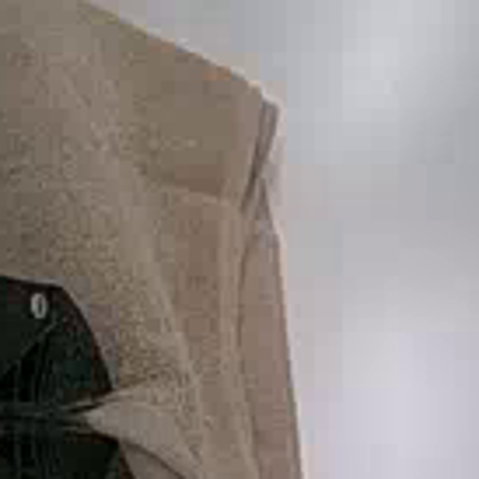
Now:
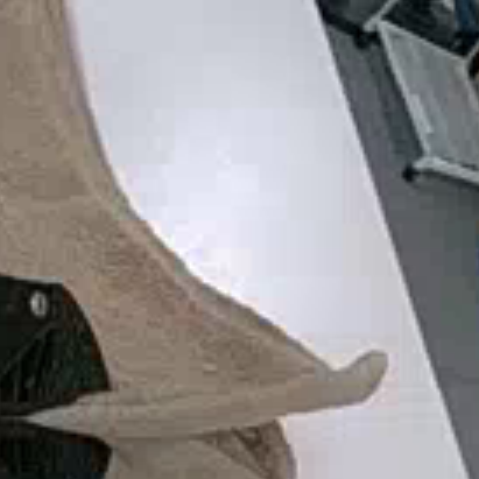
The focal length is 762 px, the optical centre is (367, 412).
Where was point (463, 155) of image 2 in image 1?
out of view
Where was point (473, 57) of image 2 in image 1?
out of view
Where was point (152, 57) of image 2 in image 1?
out of view
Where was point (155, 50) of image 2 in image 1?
out of view
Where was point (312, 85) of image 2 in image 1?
out of view
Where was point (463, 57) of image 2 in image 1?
out of view
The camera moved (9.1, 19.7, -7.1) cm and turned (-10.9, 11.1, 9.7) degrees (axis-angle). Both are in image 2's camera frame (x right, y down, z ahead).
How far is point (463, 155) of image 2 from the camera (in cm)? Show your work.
Match in image 1: out of view, so can't triangulate
Depth ≈ 225.1 cm
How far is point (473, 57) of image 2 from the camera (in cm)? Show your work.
Match in image 1: out of view, so can't triangulate
Depth ≈ 252.5 cm
